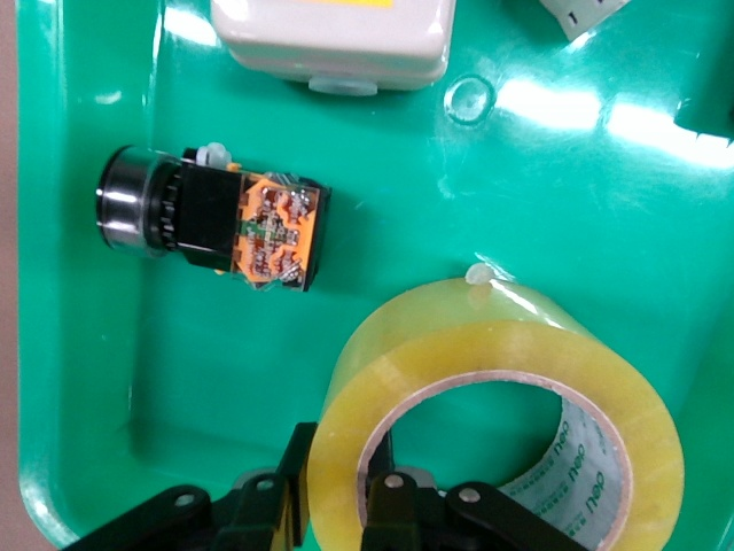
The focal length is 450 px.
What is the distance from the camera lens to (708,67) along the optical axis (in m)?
0.142

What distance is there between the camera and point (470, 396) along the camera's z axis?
0.177 meters

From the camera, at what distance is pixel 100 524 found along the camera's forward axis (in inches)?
6.68

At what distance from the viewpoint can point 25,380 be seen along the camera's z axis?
149 mm

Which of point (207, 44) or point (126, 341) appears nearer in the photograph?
point (207, 44)

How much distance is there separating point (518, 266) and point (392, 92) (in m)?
0.076

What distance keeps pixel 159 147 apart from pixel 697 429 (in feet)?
0.736

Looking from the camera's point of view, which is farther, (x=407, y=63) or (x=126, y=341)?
(x=126, y=341)

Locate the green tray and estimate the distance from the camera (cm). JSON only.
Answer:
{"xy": [69, 344], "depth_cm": 15.0}

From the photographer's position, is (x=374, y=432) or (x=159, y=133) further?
(x=159, y=133)

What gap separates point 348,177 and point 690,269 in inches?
5.03

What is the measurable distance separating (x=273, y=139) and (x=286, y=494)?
112 millimetres

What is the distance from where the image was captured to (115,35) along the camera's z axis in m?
0.134

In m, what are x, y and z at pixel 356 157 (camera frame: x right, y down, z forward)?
(-0.005, -0.043, 0.155)

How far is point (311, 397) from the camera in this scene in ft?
0.591

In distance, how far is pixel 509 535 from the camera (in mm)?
94

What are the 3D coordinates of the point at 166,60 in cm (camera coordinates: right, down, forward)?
(-6.9, -7.4, 14.9)

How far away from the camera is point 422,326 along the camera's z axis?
0.124m
